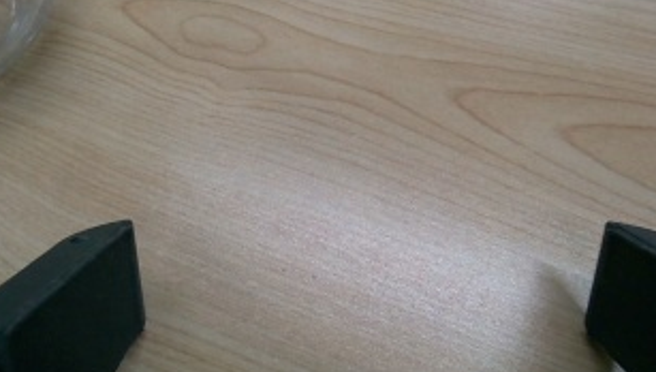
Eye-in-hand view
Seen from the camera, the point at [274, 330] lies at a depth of 3.7 inches.
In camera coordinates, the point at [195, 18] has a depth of 5.3 inches.
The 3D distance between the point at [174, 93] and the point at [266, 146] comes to 1.2 inches.
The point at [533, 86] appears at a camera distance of 4.8 inches.
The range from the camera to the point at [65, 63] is 5.0 inches.
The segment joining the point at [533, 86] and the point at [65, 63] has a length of 4.9 inches.
